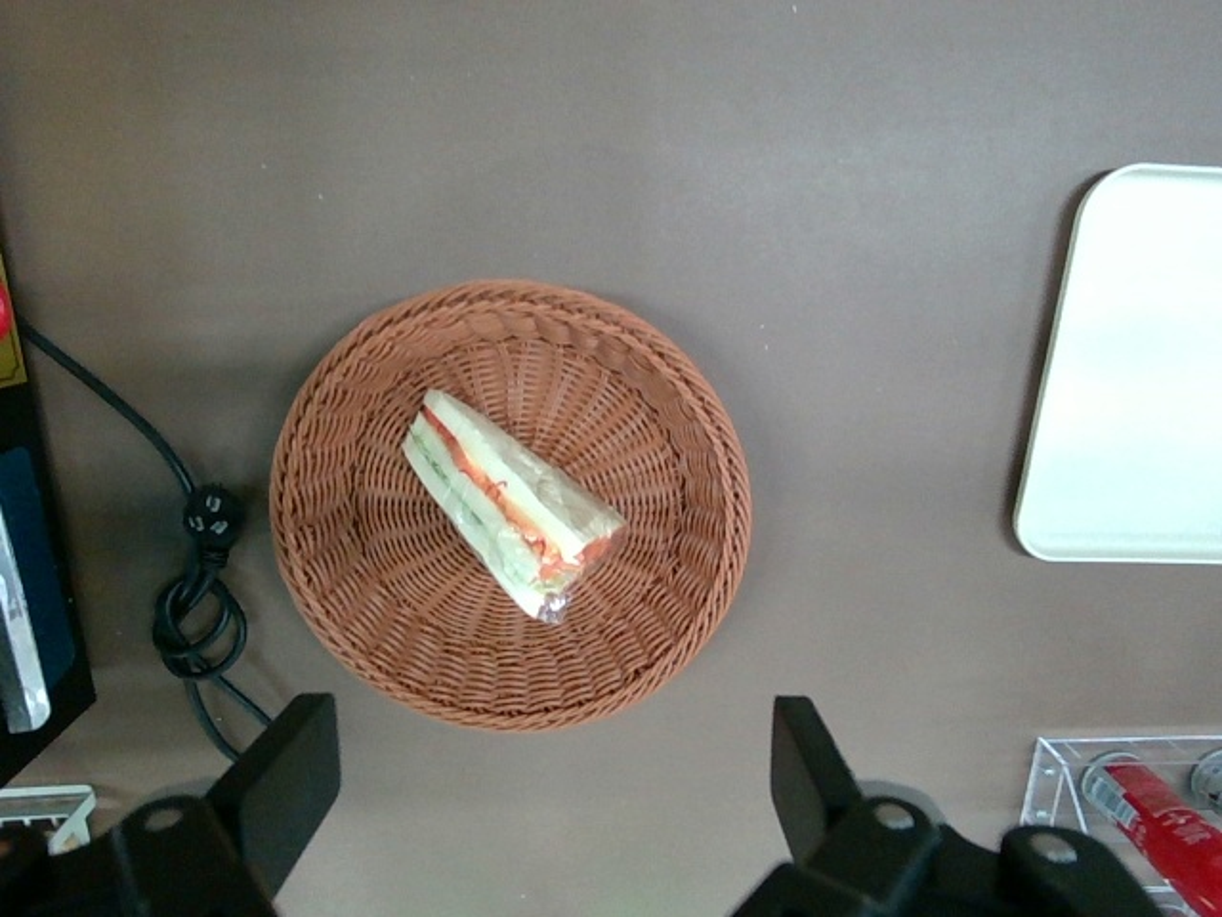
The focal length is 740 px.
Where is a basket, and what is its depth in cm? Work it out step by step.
Pixel: (558, 363)
Opposite edges: (272, 506), (749, 506)
Size in pixels = 749 - 272 = 477 px
Actual size: about 29.0 cm
Distance = focal length * actual size / size in pixels = 740 * 29.0 / 477 = 45.0 cm
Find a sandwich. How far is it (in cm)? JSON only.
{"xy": [531, 524], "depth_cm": 39.7}
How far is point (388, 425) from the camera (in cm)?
47.6
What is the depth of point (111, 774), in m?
0.555
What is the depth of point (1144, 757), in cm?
59.5
